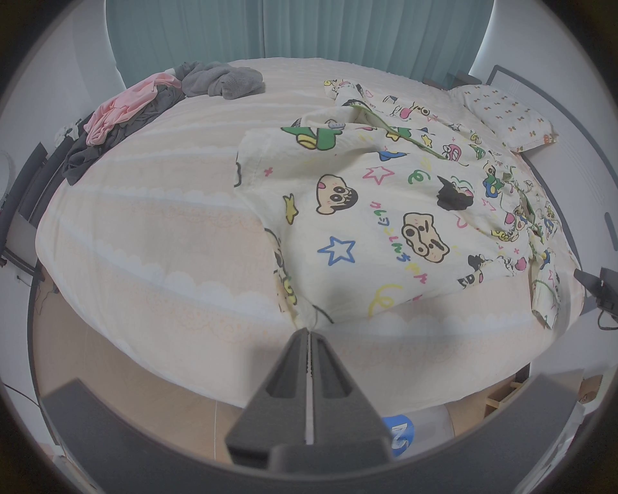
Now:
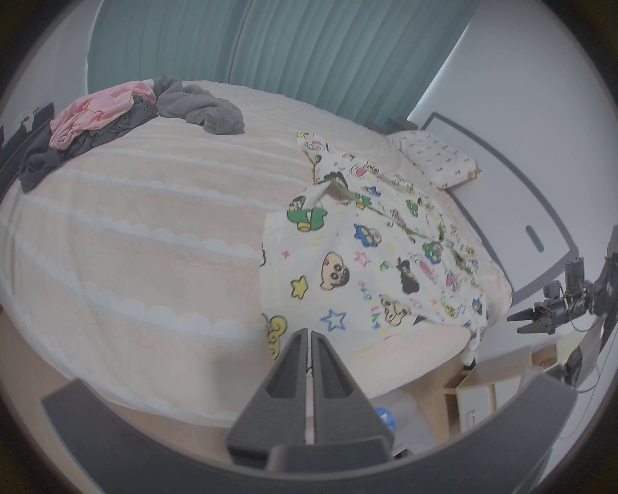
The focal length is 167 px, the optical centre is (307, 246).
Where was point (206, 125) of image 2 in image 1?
[224, 93]
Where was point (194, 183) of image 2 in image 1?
[197, 143]
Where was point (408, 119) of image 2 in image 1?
[470, 73]
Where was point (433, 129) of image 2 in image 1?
[498, 84]
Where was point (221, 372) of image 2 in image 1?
[163, 327]
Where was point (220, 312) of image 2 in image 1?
[178, 264]
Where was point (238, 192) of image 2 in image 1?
[237, 143]
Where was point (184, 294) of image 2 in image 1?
[156, 244]
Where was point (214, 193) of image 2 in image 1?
[212, 148]
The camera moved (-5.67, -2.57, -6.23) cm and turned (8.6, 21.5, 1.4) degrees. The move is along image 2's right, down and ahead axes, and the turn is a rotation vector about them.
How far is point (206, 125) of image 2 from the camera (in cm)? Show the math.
Match in image 1: (224, 93)
Lens distortion: too large to triangulate
Estimated depth ≈ 27.8 cm
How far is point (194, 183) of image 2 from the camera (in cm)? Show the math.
Match in image 1: (197, 143)
Lens distortion: too large to triangulate
Estimated depth ≈ 19.1 cm
